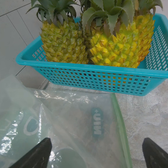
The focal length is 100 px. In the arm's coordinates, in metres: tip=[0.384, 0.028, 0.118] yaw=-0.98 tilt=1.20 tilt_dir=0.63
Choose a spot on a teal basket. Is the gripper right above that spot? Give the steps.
Teal basket: at (97, 69)
Going straight down, the gripper lands at: (103, 156)
Offset right in the picture ≈ 0.000 m
Offset up in the picture ≈ 0.104 m
Picture right, in the arm's axes = (cos(yaw), sin(yaw)) = (cos(-0.98), sin(-0.98)) = (0.557, -0.830)
Picture up, in the arm's axes = (-sin(yaw), cos(yaw)) = (0.830, 0.557)
Move = offset right · picture right + offset up · picture up = 0.000 · (0.557, -0.830) + 0.104 · (0.830, 0.557) = (0.086, 0.058) m
Goal = tip + move = (0.384, 0.028) + (0.086, 0.058) = (0.470, 0.086) m
Length of the move = √(0.086² + 0.058²) = 0.104 m
Lined up (within 0.02 m)? 0.104 ≥ 0.02, so no
